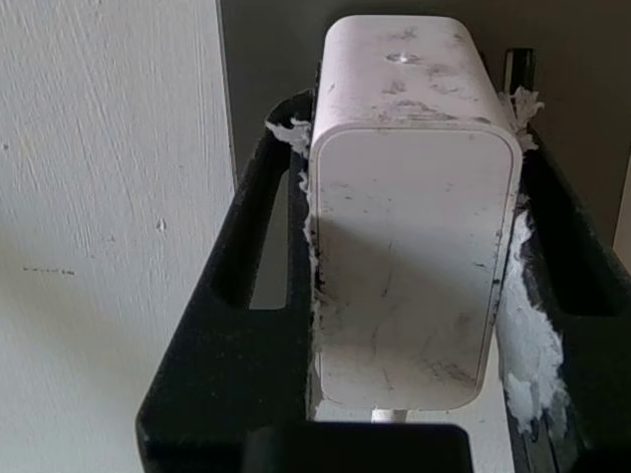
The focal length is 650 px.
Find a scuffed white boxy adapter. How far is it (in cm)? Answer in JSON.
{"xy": [416, 147], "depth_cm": 9.6}
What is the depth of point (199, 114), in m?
0.16
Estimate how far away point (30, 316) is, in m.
0.18
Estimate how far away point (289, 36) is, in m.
0.14
